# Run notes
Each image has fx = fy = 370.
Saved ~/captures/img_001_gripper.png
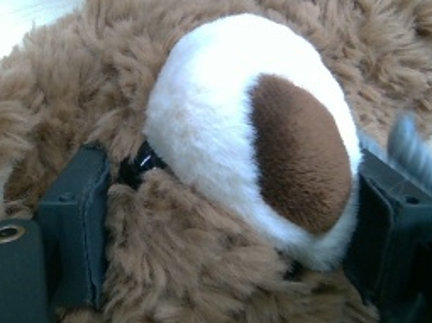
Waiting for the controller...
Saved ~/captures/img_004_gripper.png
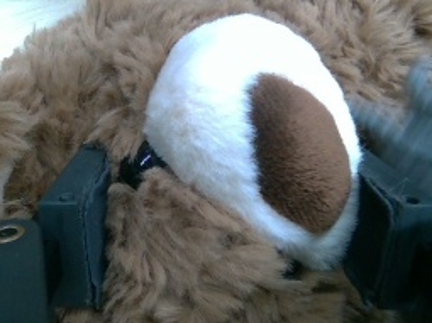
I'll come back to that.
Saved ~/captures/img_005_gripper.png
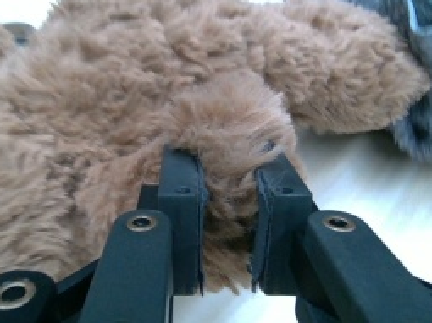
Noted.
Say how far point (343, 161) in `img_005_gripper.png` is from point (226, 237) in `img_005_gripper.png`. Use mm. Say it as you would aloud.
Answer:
One hundred eighty-five millimetres.
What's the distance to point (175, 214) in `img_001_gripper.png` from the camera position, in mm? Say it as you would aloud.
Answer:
Eighty-three millimetres.
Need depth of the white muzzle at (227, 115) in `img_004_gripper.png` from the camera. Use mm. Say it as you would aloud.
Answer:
Eighty-three millimetres.
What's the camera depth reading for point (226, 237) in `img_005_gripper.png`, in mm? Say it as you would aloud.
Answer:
Ninety-five millimetres.
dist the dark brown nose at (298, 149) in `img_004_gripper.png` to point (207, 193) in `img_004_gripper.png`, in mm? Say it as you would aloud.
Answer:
Twenty-three millimetres.
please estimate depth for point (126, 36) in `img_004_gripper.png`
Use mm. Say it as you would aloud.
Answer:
One hundred eight millimetres.
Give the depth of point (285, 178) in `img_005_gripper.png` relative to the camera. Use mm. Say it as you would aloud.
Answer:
Eighty-eight millimetres.
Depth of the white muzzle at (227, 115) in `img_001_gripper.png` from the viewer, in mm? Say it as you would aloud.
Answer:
Seventy-nine millimetres.
